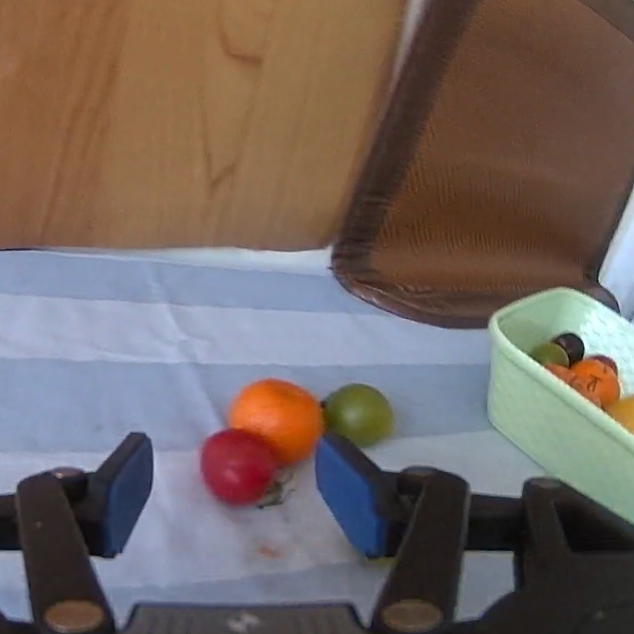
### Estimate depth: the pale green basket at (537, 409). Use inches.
10.3

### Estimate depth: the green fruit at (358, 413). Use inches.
9.6

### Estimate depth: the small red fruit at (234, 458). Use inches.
7.8

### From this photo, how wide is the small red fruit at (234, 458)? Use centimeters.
2.7

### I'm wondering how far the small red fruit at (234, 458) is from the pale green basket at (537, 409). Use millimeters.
167

